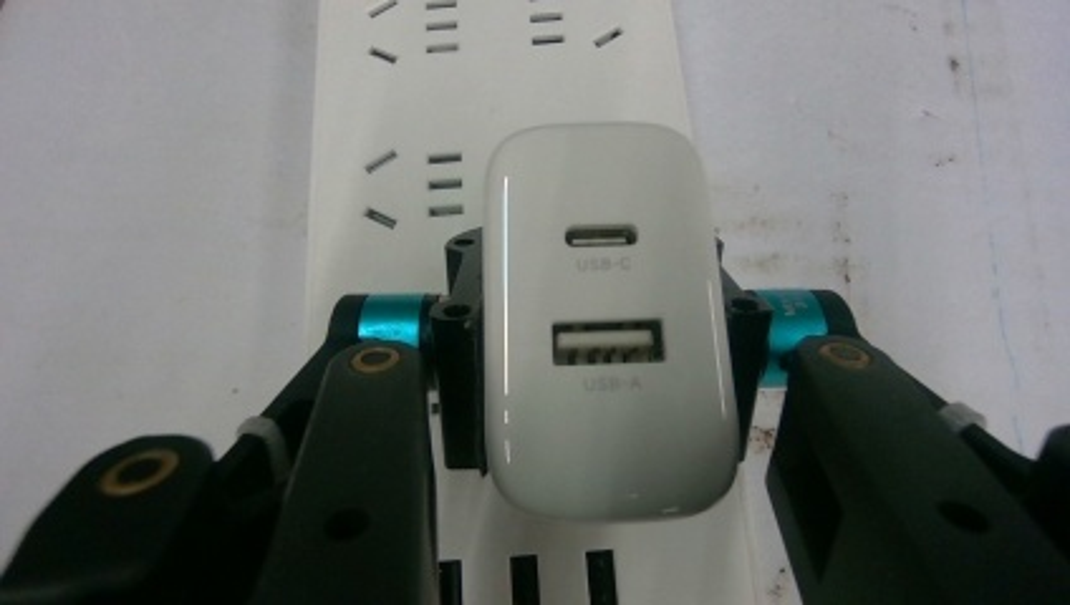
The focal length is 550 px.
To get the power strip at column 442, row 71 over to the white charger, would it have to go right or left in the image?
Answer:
right
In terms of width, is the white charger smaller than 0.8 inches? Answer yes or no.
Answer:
no
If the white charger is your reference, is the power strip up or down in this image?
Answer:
up
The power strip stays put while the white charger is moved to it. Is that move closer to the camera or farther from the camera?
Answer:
farther
